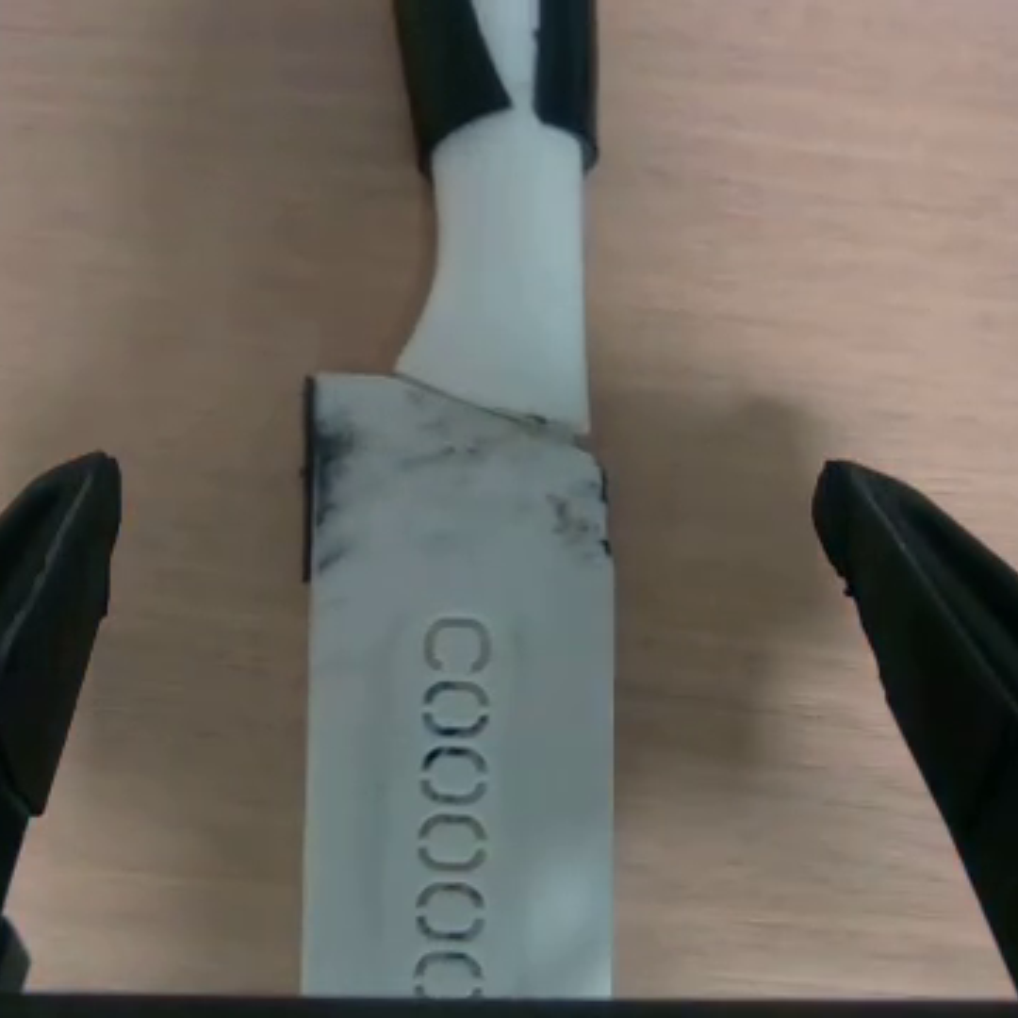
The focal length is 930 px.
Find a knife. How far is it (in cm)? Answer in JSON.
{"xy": [456, 810], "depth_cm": 12.4}
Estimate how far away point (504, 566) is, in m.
0.130
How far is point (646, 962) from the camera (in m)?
0.134
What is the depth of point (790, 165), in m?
0.160
